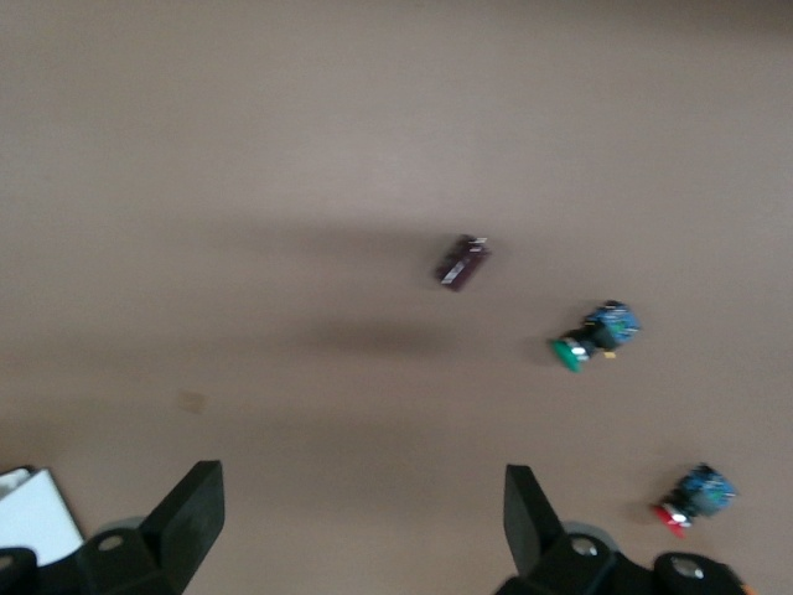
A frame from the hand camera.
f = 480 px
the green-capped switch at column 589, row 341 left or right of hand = Right
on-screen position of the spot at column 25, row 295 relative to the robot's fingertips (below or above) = Above
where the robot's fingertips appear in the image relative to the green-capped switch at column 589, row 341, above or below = Below
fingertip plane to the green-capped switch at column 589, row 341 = 30.1 centimetres
